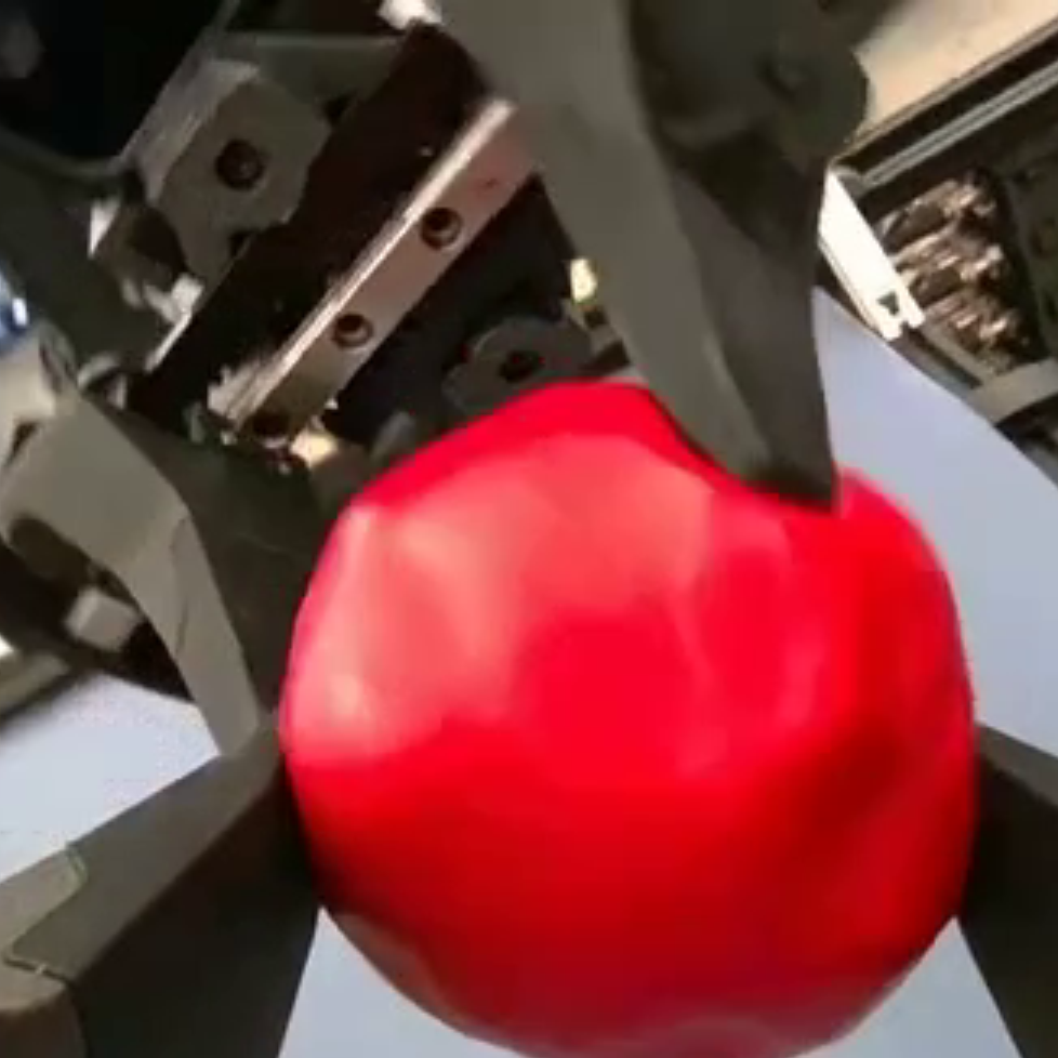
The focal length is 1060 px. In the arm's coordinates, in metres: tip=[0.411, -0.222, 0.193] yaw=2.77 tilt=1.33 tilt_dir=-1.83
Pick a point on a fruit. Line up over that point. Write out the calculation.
Fruit: at (358, 812)
Where the gripper would land: (625, 775)
Gap right in the picture ≈ -0.015 m
Gap up in the picture ≈ -0.019 m
Picture right, in the arm's axes = (cos(yaw), sin(yaw)) = (cos(2.77), sin(2.77)) = (-0.932, 0.363)
Picture up, in the arm's axes = (-sin(yaw), cos(yaw)) = (-0.363, -0.932)
Move = gap right × picture right + gap up × picture up = -0.015 × (-0.932, 0.363) + (-0.019) × (-0.363, -0.932) = (0.021, 0.012) m
Target = tip + move = (0.411, -0.222) + (0.021, 0.012) = (0.432, -0.210) m
Length of the move = √(0.021² + 0.012²) = 0.024 m
Lined up before moving (within 0.02 m)? 0.024 ≥ 0.02, so no
